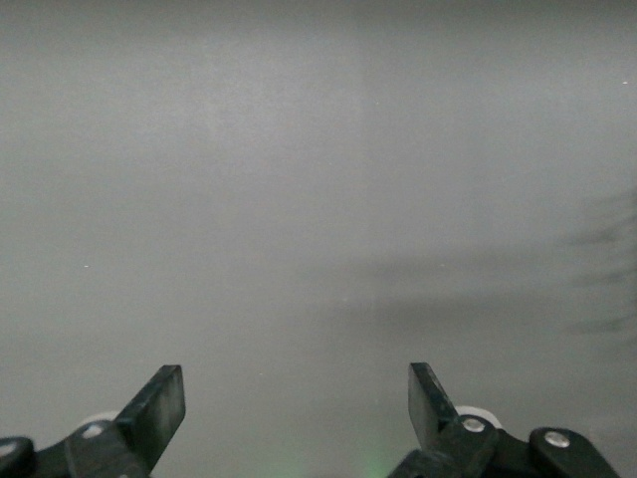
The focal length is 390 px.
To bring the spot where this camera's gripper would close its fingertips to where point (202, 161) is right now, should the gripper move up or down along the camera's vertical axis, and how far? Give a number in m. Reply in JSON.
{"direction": "up", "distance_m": 0.180}

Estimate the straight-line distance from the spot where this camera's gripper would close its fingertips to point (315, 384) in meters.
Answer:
0.49

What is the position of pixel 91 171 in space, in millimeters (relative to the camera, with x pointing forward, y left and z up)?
(559, 337, 104)

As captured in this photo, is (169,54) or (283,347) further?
(283,347)

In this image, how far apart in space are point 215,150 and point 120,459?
0.51m

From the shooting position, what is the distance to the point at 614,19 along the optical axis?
1.706 feet

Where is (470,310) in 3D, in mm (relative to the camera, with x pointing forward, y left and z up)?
(599, -232, -104)

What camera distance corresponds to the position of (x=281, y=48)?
0.53 metres

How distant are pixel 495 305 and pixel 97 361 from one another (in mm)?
639

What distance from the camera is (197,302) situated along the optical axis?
0.60 metres

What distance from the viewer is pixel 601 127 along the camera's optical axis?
0.55 meters

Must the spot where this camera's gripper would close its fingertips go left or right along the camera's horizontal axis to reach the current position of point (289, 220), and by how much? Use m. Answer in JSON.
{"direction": "left", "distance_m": 0.038}

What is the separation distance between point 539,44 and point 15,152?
0.76 m

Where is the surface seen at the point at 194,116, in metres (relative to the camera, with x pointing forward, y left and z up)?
(0.544, 0.180, 0.180)

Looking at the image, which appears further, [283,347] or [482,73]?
[283,347]

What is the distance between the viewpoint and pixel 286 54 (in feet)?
1.73

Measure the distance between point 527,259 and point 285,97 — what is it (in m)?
0.43

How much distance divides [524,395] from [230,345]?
0.48 metres

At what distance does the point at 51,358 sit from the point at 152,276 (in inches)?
8.78

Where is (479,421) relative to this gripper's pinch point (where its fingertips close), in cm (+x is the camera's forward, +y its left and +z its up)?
(-6.1, -5.3, 1.4)

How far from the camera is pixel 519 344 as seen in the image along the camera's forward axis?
610mm

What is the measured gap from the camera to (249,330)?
60.6 cm

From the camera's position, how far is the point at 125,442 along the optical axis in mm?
109

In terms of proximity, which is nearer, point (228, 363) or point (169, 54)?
point (169, 54)

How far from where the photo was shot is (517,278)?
23.22 inches
